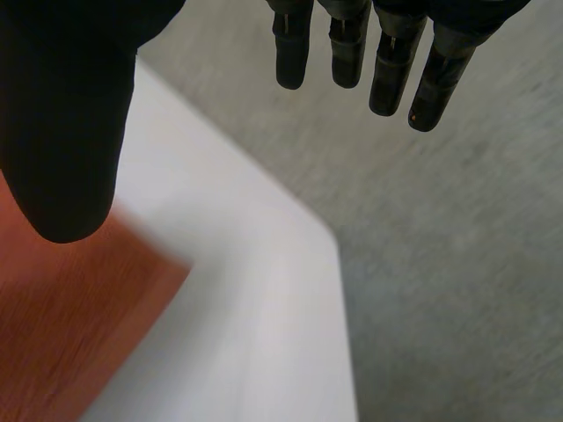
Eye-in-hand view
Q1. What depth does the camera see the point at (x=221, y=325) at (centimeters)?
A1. 26.3

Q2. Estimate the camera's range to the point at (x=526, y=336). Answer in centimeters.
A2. 69.8

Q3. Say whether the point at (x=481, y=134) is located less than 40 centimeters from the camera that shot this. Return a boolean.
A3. false

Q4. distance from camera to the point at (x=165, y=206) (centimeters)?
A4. 33.7

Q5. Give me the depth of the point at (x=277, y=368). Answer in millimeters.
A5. 275

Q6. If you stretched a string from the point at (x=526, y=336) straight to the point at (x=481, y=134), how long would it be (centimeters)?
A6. 44.4

